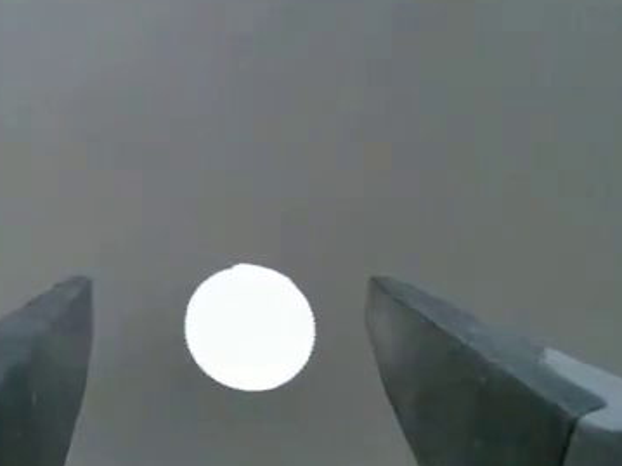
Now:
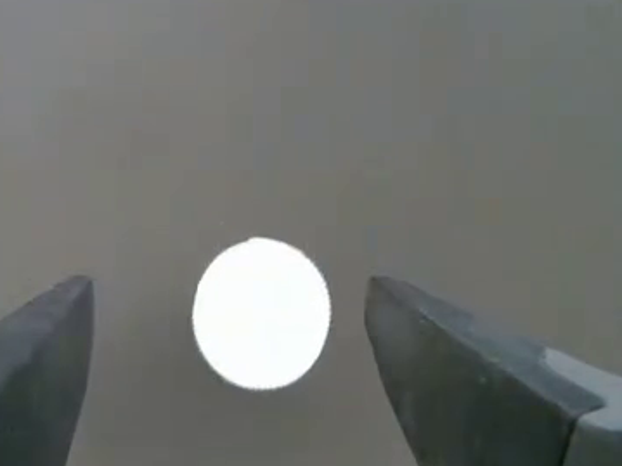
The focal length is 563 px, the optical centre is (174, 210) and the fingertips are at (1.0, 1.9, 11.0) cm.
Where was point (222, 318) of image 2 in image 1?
[214, 322]
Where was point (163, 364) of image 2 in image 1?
[160, 365]
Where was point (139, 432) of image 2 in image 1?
[137, 430]
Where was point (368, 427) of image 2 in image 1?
[356, 426]
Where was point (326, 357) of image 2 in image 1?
[319, 359]
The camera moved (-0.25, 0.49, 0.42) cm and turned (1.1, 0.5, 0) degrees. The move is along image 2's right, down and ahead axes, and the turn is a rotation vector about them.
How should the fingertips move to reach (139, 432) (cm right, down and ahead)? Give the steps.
Same point in image 1: (137, 430)
Lens distortion: small
Corrected for the turn = (137, 430) rotated by (-1.1, -0.5, 0) degrees = (132, 443)
Shift in y = 443 − 432 = 11 px
Pixels from centre = 443 − 210 = 233 px
Depth = (focal length × move down − pixels from centre × move ahead) ÷ shift = (563 × 0.49 − 233 × 0.42) ÷ 11 = (275.87 − 97.86) ÷ 11 = 178.01 ÷ 11 = 16.2 cm
Right of the camera = (x − centre x) × depth ÷ focal length = (139 − 174) × 16.2 ÷ 563 = -1.0 cm
Down from the camera = (y − centre y) × depth ÷ focal length = (432 − 210) × 16.2 ÷ 563 = 6.4 cm
From the fingertips = (right, down, depth) − fingertips = (-1.0, 6.4, 16.2) − (1.0, 1.9, 11.0) = (-2.0, 4.5, 5.2) cm
Between the fingers? no
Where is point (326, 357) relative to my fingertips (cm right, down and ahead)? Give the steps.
Same point in image 1: (319, 359)
Lens distortion: small
Corrected for the turn = (319, 359) rotated by (-1.1, -0.5, 0) degrees = (315, 370)
Shift in y = 370 − 357 = 13 px
Pixels from centre = 370 − 210 = 160 px
Depth = (focal length × move down − pixels from centre × move ahead) ÷ shift = (563 × 0.49 − 160 × 0.42) ÷ 13 = (275.87 − 67.2) ÷ 13 = 208.67 ÷ 13 = 16.1 cm
Right of the camera = (x − centre x) × depth ÷ focal length = (326 − 174) × 16.1 ÷ 563 = 4.3 cm
Down from the camera = (y − centre y) × depth ÷ focal length = (357 − 210) × 16.1 ÷ 563 = 4.2 cm
From the fingertips = (right, down, depth) − fingertips = (4.3, 4.2, 16.1) − (1.0, 1.9, 11.0) = (3.3, 2.3, 5.1) cm
Between the fingers? no
